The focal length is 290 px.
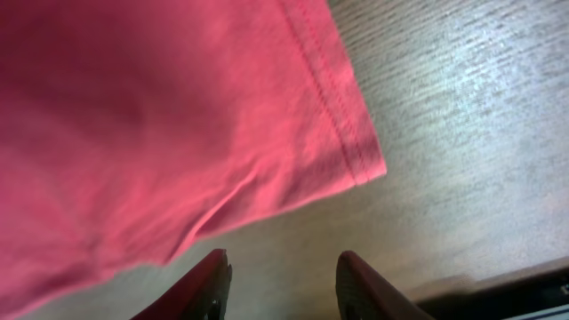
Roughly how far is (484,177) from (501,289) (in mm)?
129

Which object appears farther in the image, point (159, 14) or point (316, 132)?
point (316, 132)

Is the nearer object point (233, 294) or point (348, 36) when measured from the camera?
point (348, 36)

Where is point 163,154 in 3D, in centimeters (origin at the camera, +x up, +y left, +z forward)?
(0.2, 5.5, 13.4)

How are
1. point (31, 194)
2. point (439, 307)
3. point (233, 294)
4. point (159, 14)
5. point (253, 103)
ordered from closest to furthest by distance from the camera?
point (159, 14) < point (253, 103) < point (31, 194) < point (233, 294) < point (439, 307)

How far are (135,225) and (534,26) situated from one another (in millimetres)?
203

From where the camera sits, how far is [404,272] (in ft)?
0.66

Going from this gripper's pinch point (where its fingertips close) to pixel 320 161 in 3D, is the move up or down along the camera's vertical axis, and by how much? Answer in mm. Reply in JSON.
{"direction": "up", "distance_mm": 34}

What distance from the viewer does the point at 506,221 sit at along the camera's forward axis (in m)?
0.17

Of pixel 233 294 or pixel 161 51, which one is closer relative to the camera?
pixel 161 51

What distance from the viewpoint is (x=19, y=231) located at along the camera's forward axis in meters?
0.16

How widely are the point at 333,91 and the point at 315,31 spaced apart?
0.081ft

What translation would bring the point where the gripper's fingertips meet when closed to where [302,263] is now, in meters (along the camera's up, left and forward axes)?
(-0.035, -0.014, 0.097)

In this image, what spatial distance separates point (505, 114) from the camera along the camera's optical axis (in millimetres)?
130

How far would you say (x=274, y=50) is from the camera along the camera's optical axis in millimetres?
109

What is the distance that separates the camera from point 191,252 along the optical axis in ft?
0.59

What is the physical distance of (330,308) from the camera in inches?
8.94

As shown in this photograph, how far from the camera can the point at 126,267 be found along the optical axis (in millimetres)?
173

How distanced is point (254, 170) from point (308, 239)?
0.06 meters

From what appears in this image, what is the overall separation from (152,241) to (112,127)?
7.2 centimetres

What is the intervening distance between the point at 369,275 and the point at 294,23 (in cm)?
8.7

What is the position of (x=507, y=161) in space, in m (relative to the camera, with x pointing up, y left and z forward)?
(-0.001, -0.115, 0.146)

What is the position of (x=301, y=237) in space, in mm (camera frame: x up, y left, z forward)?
(-48, -12, 176)

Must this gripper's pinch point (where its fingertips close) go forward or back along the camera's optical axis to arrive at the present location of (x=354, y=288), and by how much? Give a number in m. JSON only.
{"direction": "back", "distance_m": 0.018}

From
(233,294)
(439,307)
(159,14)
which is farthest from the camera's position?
(439,307)

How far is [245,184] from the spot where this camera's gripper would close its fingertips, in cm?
5.9

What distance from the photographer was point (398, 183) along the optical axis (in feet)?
0.50
